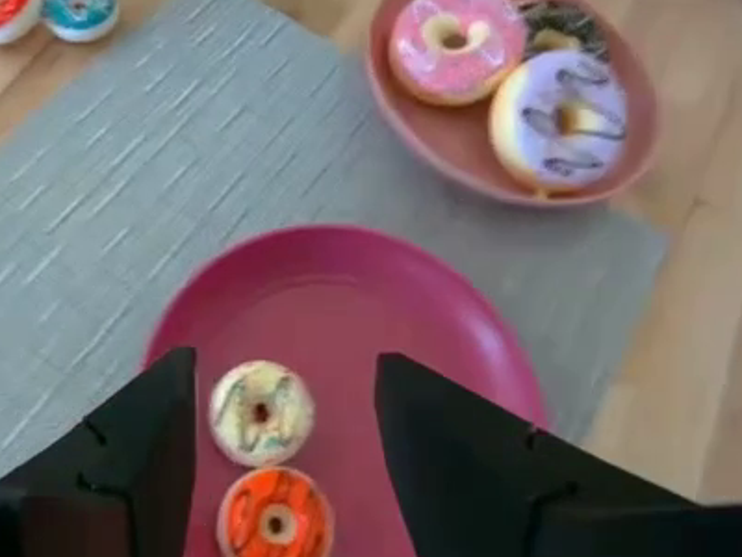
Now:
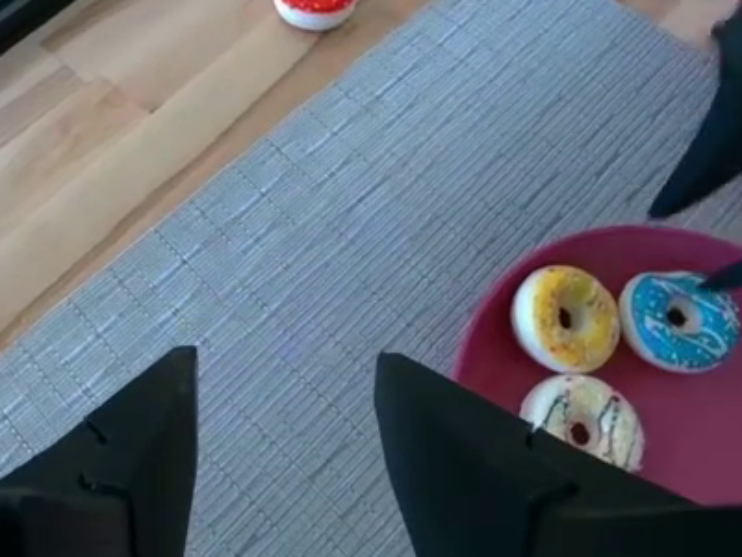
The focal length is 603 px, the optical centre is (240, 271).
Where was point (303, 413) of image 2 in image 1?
[8, 429]
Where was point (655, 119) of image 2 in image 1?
[326, 122]
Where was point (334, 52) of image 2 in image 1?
[37, 82]
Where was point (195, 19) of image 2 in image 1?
out of view
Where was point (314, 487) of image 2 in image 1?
hidden
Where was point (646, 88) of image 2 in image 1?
[318, 95]
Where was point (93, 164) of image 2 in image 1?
out of view
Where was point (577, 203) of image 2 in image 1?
[260, 201]
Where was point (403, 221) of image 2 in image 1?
[103, 236]
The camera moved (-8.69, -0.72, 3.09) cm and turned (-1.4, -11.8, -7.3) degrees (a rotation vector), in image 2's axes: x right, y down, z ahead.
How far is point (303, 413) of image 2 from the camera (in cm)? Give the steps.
In image 1: (8, 429)
Lens distortion: small
With the camera's turn undone = (8, 429) rotated by (1.4, 11.8, 7.3) degrees = (127, 384)
Parallax in x = 127 - 303 = -176 px
Pixels from centre = 127 - 240 = -113 px
Depth = (focal length * move right - pixels from centre * move ahead) / parallax = (603 * (-8.69) - (-113) * 3.09) / (-176) = (-5240.07 - (-349.17)) / (-176) = -4890.9 / (-176) = 27.8 cm
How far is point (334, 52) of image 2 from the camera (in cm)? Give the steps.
In image 1: (37, 82)
Lens distortion: small
With the camera's turn undone = (37, 82) rotated by (1.4, 11.8, 7.3) degrees = (192, 58)
Parallax in x = 192 - 334 = -142 px
Pixels from centre = 192 - 240 = -48 px
Depth = (focal length * move right - pixels from centre * move ahead) / parallax = (603 * (-8.69) - (-48) * 3.09) / (-142) = (-5240.07 - (-148.32)) / (-142) = -5091.75 / (-142) = 35.9 cm
